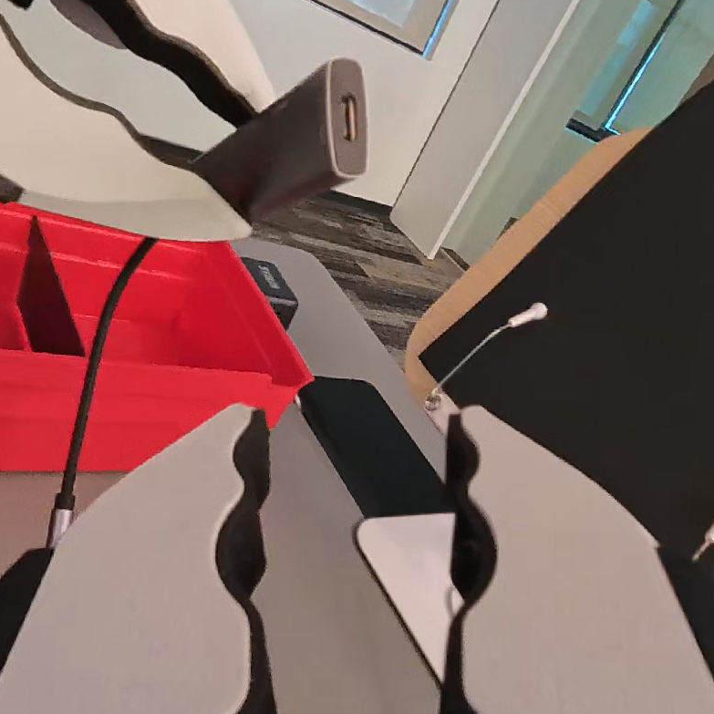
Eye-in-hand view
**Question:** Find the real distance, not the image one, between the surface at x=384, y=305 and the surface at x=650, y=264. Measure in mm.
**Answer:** Just about 2534 millimeters.

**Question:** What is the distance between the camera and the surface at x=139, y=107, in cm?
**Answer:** The surface at x=139, y=107 sits about 305.4 centimeters away.

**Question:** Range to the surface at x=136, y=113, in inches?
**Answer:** 120.6 inches from the camera.

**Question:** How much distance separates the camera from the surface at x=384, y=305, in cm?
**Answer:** About 298.5 centimeters.

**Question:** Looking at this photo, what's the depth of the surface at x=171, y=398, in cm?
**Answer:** The camera is 46.7 centimeters from the surface at x=171, y=398.

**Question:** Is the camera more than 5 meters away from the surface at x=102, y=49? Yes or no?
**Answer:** No

